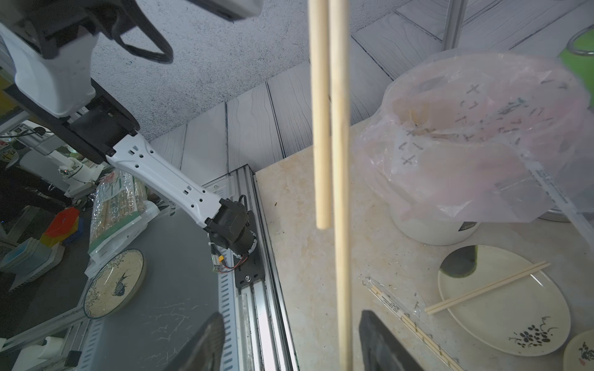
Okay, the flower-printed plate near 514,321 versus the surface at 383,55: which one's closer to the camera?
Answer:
The flower-printed plate near 514,321 is in front.
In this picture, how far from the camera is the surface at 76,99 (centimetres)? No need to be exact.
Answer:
Around 27 centimetres.
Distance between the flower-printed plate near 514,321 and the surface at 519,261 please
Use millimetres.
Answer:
Looks like 90 millimetres.
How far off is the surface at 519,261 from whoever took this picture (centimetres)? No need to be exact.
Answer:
Roughly 33 centimetres from the viewpoint.
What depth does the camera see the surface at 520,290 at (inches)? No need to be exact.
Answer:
I'd estimate 12 inches.
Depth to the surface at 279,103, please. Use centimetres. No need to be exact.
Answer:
Looks like 61 centimetres.
